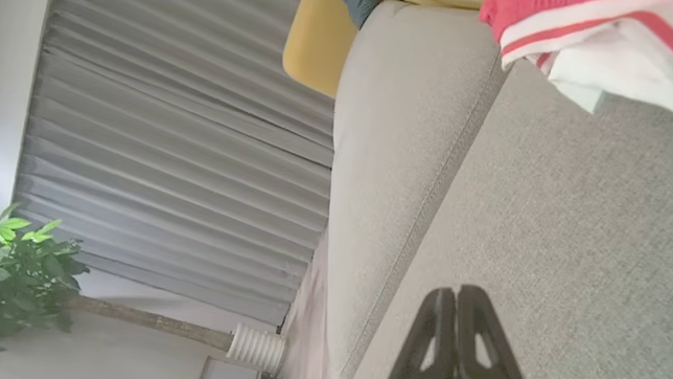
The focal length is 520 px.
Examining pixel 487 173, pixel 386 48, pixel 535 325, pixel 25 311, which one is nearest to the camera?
pixel 535 325

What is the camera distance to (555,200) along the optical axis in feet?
0.736

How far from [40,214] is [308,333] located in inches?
89.56

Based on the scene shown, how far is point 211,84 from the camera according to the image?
3768 millimetres

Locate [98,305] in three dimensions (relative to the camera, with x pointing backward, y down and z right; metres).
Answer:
(-3.658, 0.765, -1.519)

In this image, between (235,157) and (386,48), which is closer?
(386,48)

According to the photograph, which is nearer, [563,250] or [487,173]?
[563,250]

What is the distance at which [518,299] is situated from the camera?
0.221 meters

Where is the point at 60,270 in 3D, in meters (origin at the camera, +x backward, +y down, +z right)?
(-3.390, 0.495, -1.603)

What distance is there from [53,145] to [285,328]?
1.974 metres

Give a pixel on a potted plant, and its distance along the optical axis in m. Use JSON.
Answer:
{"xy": [13, 273], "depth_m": 3.255}

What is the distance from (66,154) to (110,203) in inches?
16.17

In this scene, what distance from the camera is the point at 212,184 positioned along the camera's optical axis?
401.2 cm

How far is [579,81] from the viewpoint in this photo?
0.164 m

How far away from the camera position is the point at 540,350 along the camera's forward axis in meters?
0.192

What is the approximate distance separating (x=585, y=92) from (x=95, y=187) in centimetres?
424.9

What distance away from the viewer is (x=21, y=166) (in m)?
4.020

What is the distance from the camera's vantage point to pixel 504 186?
0.286m
